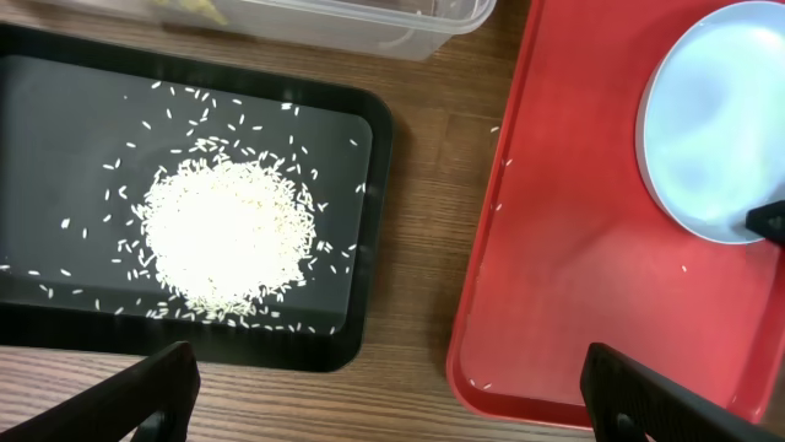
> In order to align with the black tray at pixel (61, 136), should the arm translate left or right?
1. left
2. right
1
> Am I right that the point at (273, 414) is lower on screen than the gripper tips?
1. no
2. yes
2
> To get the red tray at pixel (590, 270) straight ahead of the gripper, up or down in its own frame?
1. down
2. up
1
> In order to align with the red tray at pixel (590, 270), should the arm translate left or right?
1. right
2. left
1
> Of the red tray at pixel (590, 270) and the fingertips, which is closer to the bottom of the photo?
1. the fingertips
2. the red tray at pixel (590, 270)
1
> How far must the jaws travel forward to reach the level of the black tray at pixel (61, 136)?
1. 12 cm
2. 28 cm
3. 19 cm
3
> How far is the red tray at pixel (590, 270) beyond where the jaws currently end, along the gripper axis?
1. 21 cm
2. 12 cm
1
